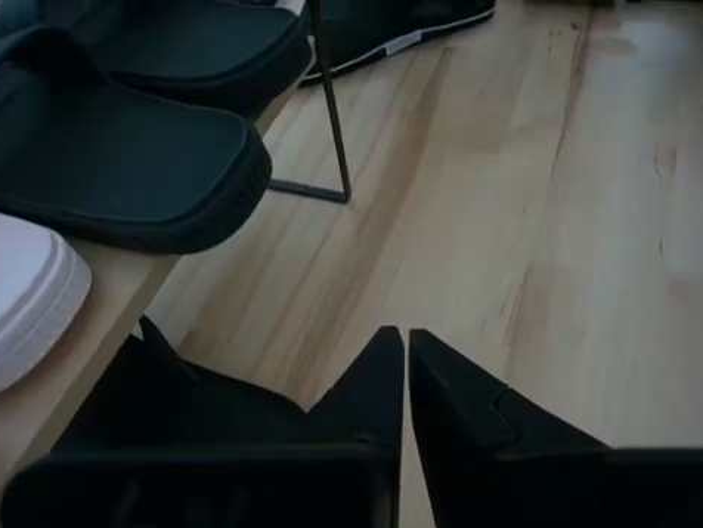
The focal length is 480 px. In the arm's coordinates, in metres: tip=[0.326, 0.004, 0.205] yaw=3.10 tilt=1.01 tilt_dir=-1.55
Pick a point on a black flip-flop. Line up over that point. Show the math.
Black flip-flop: at (136, 170)
Where the gripper would land: (418, 527)
Error right in the picture ≈ -0.117 m
Error up in the picture ≈ 0.117 m
Picture right, in the arm's axes = (cos(yaw), sin(yaw)) = (cos(3.10), sin(3.10)) = (-0.999, 0.042)
Picture up, in the arm's axes = (-sin(yaw), cos(yaw)) = (-0.042, -0.999)
Move = error right × picture right + error up × picture up = -0.117 × (-0.999, 0.042) + 0.117 × (-0.042, -0.999) = (0.112, -0.122) m
Goal = tip + move = (0.326, 0.004) + (0.112, -0.122) = (0.438, -0.118) m
Length of the move = √(0.112² + (-0.122)²) = 0.166 m
Lined up already (within 0.02 m)? 0.166 ≥ 0.02, so no
